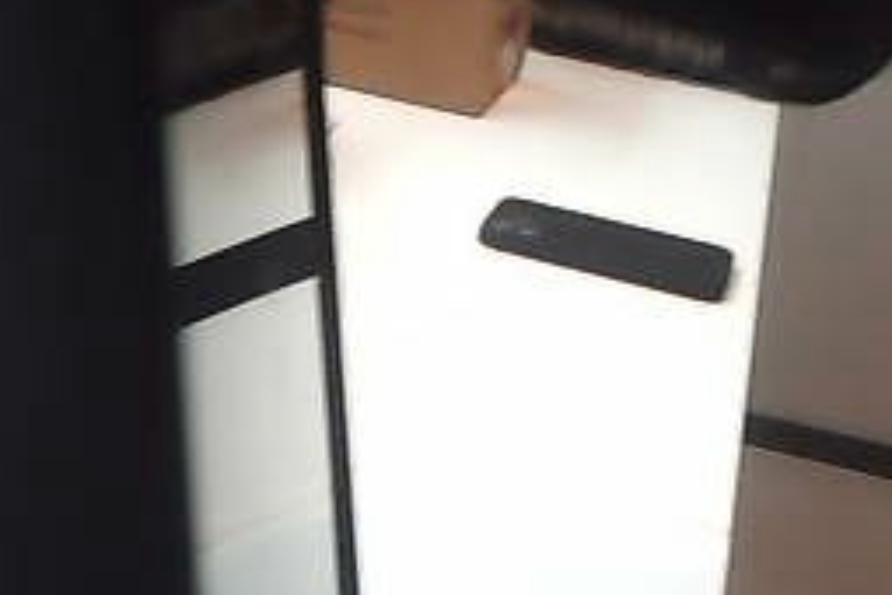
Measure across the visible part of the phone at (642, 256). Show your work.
True size ~ 16.6 cm
Edge pixels: (487, 218), (731, 279)
Size in pixels = sqrt((731 - 487)**2 + (279 - 218)**2) = 252 px
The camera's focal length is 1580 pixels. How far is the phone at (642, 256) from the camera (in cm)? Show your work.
Depth = focal length * true size / size in pixels = 1580 * 16.6 / 252 = 104.1 cm
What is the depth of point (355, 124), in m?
1.264
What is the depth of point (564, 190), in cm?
118.8
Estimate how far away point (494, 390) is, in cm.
84.9
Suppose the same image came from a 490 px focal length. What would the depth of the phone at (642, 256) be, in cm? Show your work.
Depth = focal length * true size / size in pixels = 490 * 16.6 / 252 = 32.3 cm
